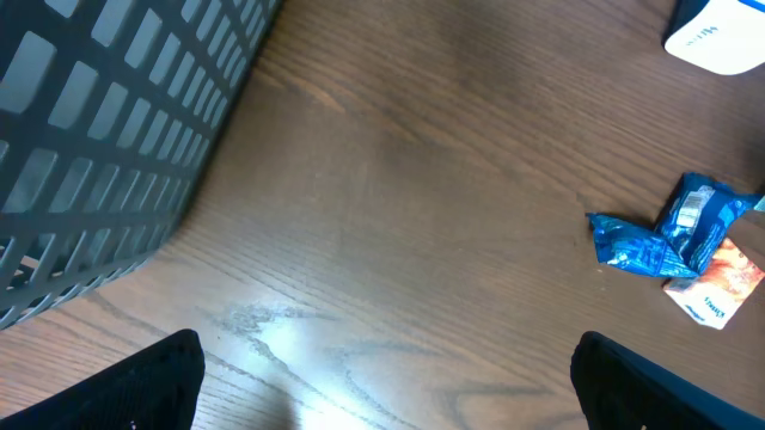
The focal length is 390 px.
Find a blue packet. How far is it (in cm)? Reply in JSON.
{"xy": [634, 249], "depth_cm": 35.2}
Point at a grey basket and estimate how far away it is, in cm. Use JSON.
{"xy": [123, 69], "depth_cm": 17.6}
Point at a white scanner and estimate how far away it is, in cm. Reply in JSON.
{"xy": [715, 40], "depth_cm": 36.0}
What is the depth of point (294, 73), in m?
0.361
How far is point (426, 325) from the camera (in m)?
0.370
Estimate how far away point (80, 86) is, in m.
0.155
